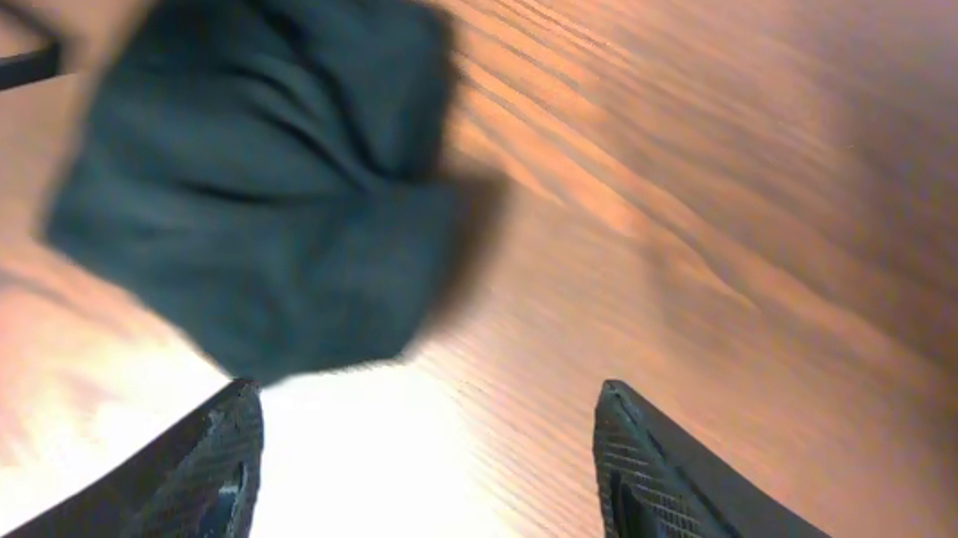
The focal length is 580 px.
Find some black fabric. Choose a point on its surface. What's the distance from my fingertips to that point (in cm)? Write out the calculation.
Where the fingertips would meet: at (427, 426), depth ~ 9.5 cm
Black fabric: at (252, 205), depth ~ 26.6 cm
Ahead = object depth - fingertip depth = 26.6 - 9.5 = 17.1 cm
Right of the fingertips ~ -8.1 cm
Down from the fingertips ~ -3.8 cm
Distance = sqrt(ahead**2 + right**2 + down**2) = sqrt(17.1**2 + (-8.1)**2 + (-3.8)**2) = 19.3 cm
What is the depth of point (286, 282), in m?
0.263
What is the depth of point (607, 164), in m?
0.292
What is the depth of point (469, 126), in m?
0.308
